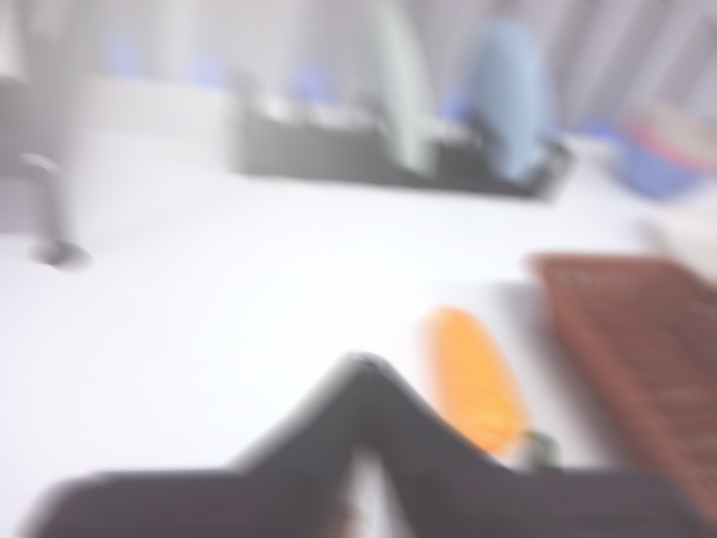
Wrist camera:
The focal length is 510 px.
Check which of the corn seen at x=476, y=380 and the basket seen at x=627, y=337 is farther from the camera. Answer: basket
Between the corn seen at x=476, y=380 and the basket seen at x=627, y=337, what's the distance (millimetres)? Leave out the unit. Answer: 213
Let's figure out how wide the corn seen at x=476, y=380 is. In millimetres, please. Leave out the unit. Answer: 56
